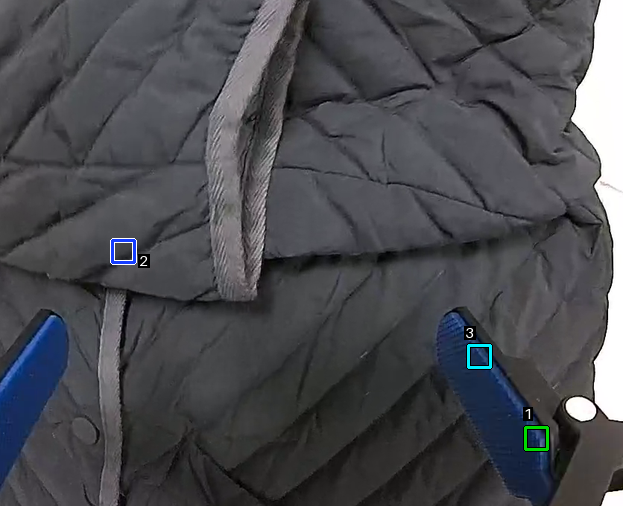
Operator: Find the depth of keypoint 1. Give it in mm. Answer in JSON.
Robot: {"result_mm": 73}
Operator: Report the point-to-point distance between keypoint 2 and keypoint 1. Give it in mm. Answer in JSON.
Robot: {"result_mm": 139}
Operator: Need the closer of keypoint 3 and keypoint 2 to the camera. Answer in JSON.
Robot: {"result": "keypoint 3"}
